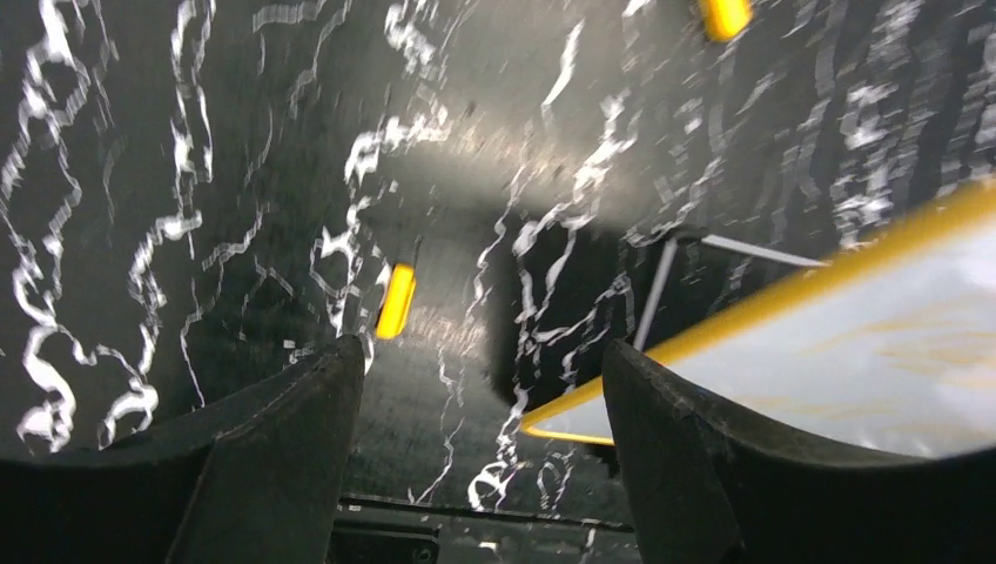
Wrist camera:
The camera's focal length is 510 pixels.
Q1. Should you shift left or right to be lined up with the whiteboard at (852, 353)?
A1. Right, as far as I can tell.

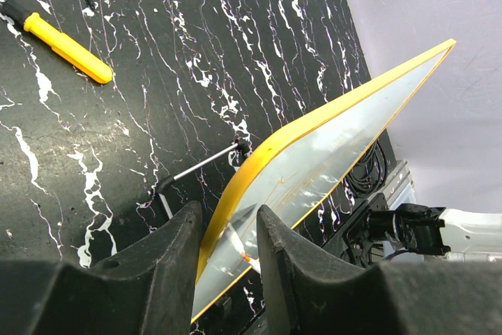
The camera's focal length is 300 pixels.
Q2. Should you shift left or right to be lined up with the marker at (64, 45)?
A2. Left, as far as I can tell.

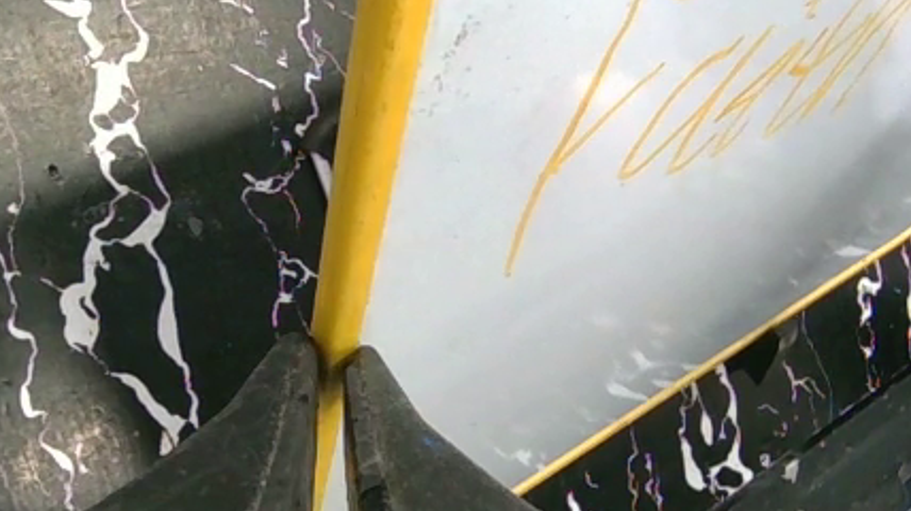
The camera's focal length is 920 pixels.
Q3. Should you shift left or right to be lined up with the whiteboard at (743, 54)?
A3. Right, as far as I can tell.

